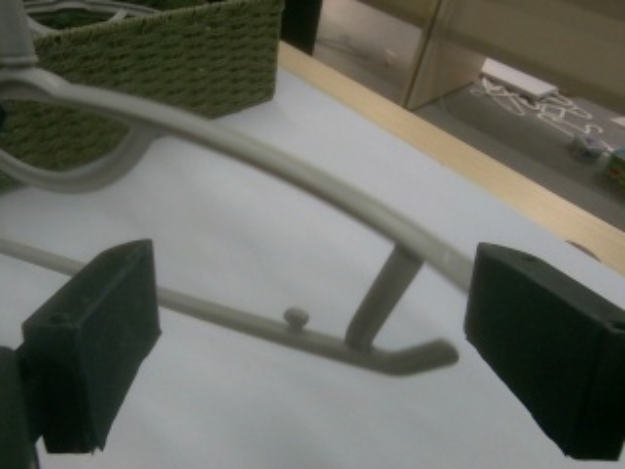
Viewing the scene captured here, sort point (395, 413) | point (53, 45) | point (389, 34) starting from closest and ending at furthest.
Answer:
point (395, 413)
point (53, 45)
point (389, 34)

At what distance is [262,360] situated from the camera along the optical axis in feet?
0.909

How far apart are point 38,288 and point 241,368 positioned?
159 millimetres

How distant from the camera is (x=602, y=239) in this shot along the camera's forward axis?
1.459 feet

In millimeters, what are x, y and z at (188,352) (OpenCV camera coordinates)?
(-82, 78, 272)

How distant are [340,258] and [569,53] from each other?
1.472 meters

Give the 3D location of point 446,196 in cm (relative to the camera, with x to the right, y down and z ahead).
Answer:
(12.9, -3.7, 42.8)

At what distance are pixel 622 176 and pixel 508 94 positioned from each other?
2.254 ft

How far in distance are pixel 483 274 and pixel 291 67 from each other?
1.894 feet

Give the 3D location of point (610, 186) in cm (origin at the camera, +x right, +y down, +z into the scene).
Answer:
(112.9, -18.3, 172.4)

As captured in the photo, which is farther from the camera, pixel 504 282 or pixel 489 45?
pixel 489 45

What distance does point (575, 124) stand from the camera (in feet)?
6.709

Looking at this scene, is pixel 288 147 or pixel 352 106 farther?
pixel 352 106

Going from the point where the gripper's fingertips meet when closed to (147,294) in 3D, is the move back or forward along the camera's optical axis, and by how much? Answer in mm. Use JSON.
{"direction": "back", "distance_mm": 24}

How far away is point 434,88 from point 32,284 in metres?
1.975

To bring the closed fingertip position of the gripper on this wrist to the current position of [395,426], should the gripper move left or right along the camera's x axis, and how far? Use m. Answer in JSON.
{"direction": "right", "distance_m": 0.051}

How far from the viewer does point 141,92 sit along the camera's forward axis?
383 mm

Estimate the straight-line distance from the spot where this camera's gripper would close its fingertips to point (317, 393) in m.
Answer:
0.181

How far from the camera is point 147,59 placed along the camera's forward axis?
0.369 m

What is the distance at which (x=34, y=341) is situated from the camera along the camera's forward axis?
6.1cm

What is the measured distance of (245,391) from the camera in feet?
0.853

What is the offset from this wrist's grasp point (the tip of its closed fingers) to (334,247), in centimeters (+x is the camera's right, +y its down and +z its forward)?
(2.0, 0.4, 24.5)

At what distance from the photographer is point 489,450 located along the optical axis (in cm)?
26.0

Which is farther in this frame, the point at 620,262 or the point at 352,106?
the point at 352,106

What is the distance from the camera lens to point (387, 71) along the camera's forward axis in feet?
7.023

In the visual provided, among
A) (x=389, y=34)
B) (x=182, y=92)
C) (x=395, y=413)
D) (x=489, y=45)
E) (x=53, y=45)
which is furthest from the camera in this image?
(x=389, y=34)

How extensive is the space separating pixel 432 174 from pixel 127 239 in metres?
0.304
